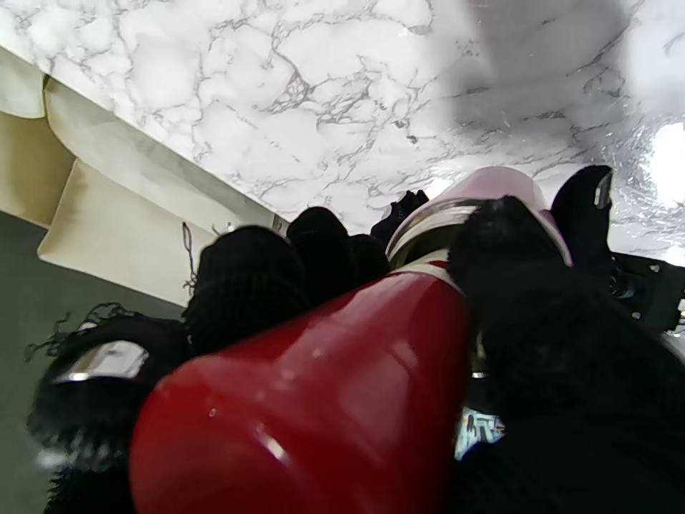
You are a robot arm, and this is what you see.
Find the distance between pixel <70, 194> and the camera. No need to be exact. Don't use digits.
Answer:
Fifty-one centimetres.
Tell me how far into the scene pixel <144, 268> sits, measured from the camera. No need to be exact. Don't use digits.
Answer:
Sixty-one centimetres.
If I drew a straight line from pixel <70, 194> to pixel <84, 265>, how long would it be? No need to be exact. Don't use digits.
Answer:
Ten centimetres.
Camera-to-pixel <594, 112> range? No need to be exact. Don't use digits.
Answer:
Thirty-two centimetres.
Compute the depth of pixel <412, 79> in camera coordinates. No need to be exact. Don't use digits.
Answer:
Thirty-one centimetres.
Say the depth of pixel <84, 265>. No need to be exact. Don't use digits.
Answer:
Fifty-three centimetres.
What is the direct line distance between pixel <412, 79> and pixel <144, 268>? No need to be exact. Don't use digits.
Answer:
Fifty-one centimetres.
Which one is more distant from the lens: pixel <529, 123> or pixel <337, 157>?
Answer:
Pixel <337, 157>.
